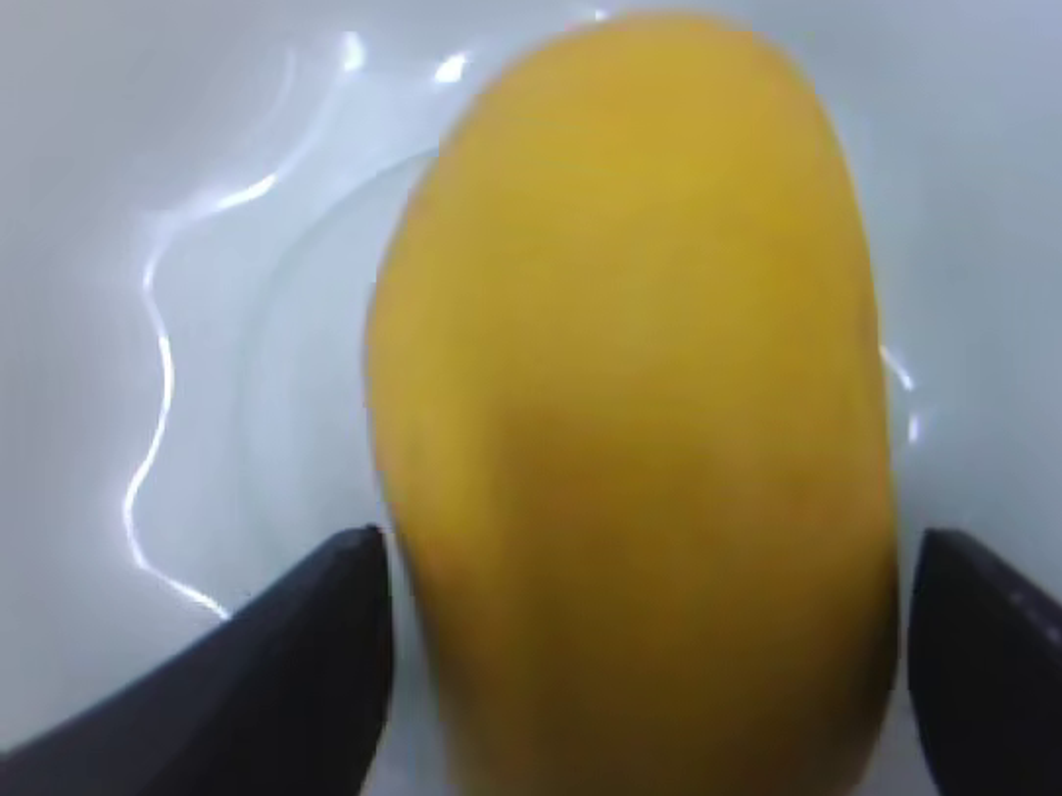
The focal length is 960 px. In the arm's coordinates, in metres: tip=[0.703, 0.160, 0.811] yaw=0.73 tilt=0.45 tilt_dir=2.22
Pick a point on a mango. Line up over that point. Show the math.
Mango: at (627, 395)
Where the gripper would land: (648, 626)
Gap right in the image: about -0.003 m
Gap up in the image: about 0.028 m
Image right, in the arm's axes = (cos(yaw), sin(yaw)) = (cos(0.73), sin(0.73)) = (0.745, 0.667)
Image up, in the arm's axes = (-sin(yaw), cos(yaw)) = (-0.667, 0.745)
Move = gap right * image right + gap up * image up = -0.003 * (0.745, 0.667) + 0.028 * (-0.667, 0.745) = (-0.021, 0.019) m
Target = tip + move = (0.703, 0.160) + (-0.021, 0.019) = (0.682, 0.179) m
Distance to move = sqrt((-0.021)^2 + 0.019^2) = 0.028 m
Lined up before moving (within 0.02 m)? 0.028 >= 0.02, so no
